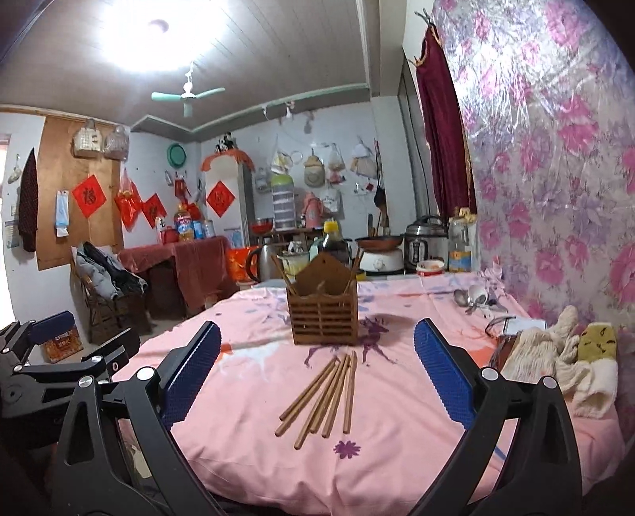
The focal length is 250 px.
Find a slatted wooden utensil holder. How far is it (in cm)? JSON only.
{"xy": [322, 310], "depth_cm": 51.0}
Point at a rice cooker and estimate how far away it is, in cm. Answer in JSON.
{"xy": [426, 235], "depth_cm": 108.2}
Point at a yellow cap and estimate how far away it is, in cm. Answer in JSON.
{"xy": [331, 226], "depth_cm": 58.2}
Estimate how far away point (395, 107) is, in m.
2.274
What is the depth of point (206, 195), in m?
2.776
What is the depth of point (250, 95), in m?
2.167
